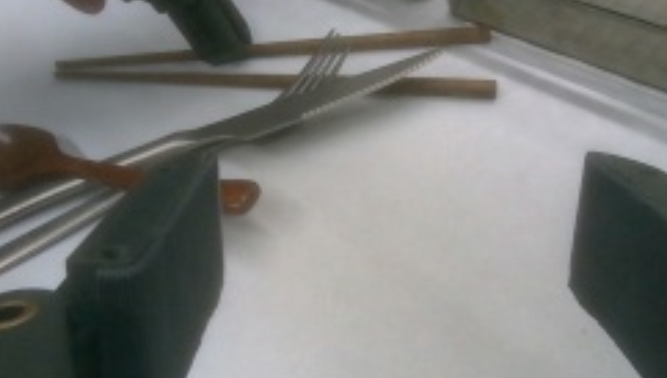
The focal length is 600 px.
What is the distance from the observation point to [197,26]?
0.297 meters

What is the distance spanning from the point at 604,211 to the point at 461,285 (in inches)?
4.73

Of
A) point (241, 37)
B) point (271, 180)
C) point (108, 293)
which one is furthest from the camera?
point (241, 37)

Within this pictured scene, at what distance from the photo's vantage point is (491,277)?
205 mm

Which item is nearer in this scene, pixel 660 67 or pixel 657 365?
pixel 657 365

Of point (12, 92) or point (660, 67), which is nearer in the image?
point (660, 67)

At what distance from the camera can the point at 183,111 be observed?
302 millimetres

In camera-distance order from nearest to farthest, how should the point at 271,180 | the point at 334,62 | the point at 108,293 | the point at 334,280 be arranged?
the point at 108,293
the point at 334,280
the point at 271,180
the point at 334,62

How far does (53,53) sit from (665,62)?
33.2cm

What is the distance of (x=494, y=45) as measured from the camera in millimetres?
280

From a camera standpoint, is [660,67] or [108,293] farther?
[660,67]

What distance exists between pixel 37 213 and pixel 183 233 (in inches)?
8.76

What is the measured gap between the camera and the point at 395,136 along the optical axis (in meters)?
0.257

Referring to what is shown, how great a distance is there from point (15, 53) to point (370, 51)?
0.763 ft

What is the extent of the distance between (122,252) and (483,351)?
0.145 metres

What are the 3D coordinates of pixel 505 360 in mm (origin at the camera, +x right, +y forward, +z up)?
(53, 187, -52)

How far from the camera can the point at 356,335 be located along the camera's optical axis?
20.3 cm

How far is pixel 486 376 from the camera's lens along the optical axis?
0.185 metres

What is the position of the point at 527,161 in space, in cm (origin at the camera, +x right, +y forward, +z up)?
(7.6, 23.3, 1.1)

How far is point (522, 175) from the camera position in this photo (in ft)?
0.752

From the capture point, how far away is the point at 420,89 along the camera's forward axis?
269 mm

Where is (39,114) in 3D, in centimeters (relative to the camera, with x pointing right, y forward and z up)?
(-16.0, 32.6, 4.1)

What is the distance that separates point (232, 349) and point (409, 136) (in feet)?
0.367
